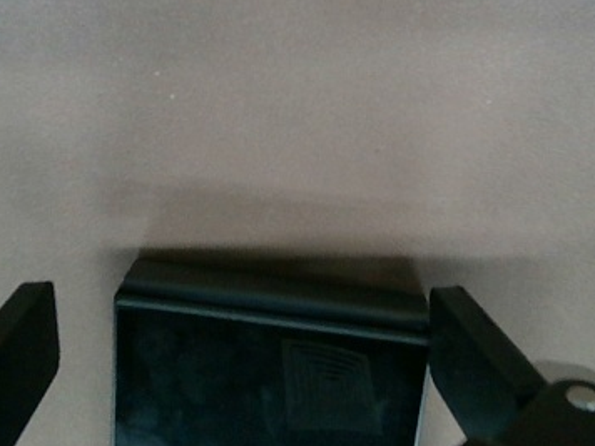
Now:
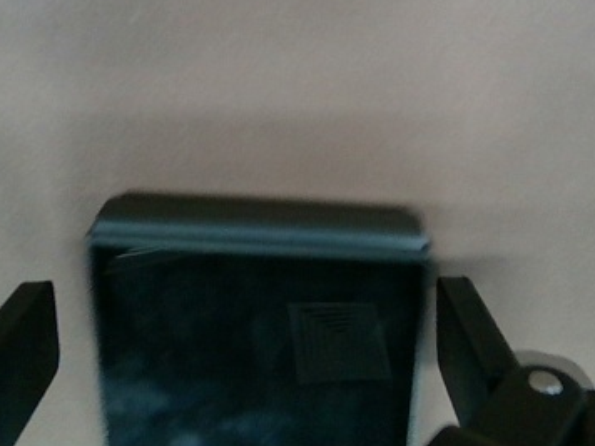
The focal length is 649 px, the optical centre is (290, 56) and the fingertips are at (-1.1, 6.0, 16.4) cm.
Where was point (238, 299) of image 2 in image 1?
[249, 366]
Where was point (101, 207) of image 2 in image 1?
[128, 259]
